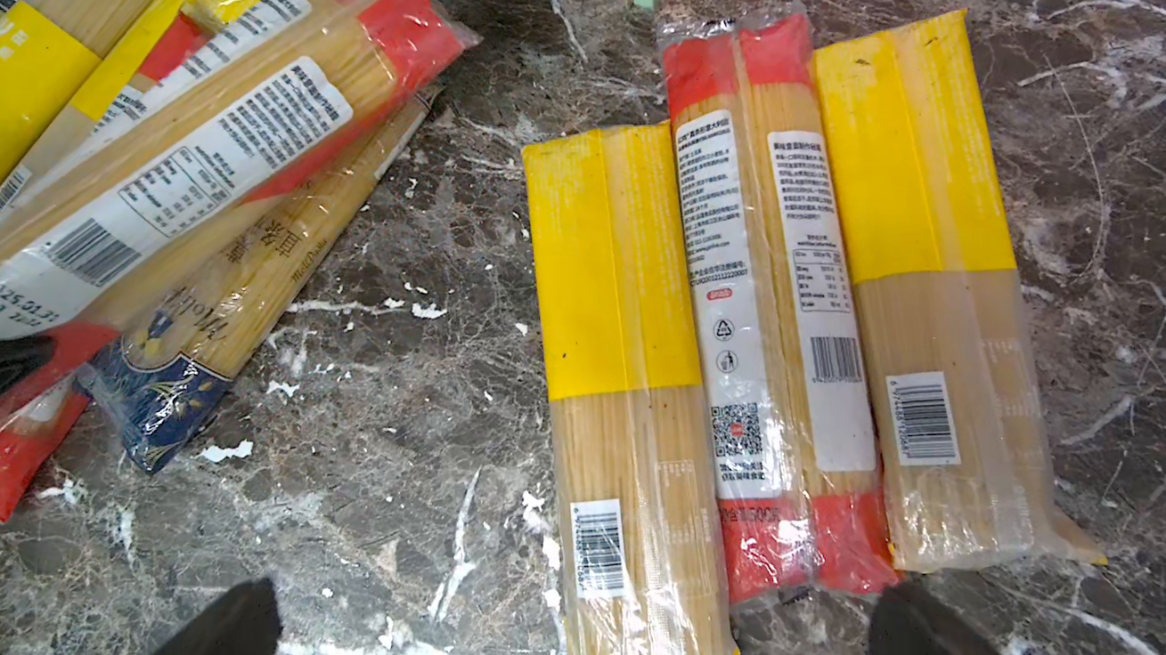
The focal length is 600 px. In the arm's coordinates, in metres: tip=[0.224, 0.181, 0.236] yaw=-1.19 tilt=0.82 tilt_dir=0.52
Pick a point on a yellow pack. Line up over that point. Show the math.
Yellow pack: pixel (895, 82)
Where the gripper would land: (625, 541)
Gap right in the picture ≈ 0.156 m
Gap up in the picture ≈ 0.219 m
Picture right, in the arm's axes = (cos(yaw), sin(yaw)) = (cos(-1.19), sin(-1.19)) = (0.372, -0.928)
Picture up, in the arm's axes = (-sin(yaw), cos(yaw)) = (0.928, 0.372)
Move = gap right × picture right + gap up × picture up = 0.156 × (0.372, -0.928) + 0.219 × (0.928, 0.372) = (0.261, -0.063) m
Goal = tip + move = (0.224, 0.181) + (0.261, -0.063) = (0.485, 0.118) m
Length of the move = √(0.261² + (-0.063)²) = 0.268 m
Lined up before the move (within 0.02 m)? 0.268 ≥ 0.02, so no
